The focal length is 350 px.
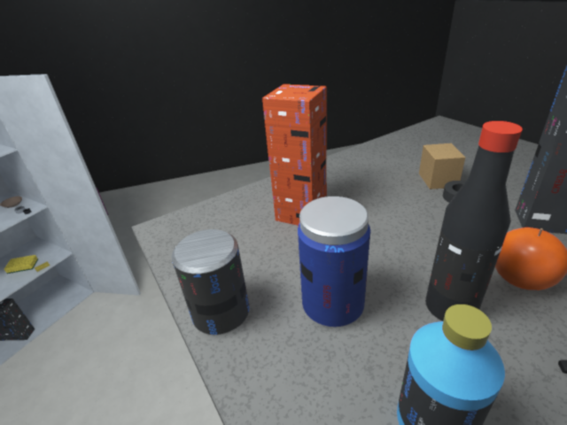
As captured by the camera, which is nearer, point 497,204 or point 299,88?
point 497,204

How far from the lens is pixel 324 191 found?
2.006 feet

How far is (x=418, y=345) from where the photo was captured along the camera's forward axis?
0.916 feet

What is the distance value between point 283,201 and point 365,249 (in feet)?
0.775

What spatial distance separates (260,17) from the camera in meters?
2.363

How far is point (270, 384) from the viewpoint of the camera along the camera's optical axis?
1.223ft

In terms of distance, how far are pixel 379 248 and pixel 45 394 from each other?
1.514 metres

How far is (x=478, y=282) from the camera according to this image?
0.377 meters

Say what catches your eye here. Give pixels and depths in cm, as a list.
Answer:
- box (440, 165): 63.6 cm
- jar (333, 259): 36.0 cm
- bottle (451, 371): 25.4 cm

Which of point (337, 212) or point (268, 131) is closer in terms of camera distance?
point (337, 212)

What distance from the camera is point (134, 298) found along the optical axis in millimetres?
1766

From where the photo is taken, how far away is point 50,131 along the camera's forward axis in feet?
4.280

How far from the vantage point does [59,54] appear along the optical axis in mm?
2177

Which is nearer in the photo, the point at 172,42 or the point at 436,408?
the point at 436,408

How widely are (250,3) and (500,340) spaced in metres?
2.473

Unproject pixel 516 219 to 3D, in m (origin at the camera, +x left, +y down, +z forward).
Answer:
(-0.377, 0.011, 0.573)

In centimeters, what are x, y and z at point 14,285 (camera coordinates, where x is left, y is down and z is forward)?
(114.6, 31.2, 151.1)

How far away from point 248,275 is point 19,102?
1255 millimetres
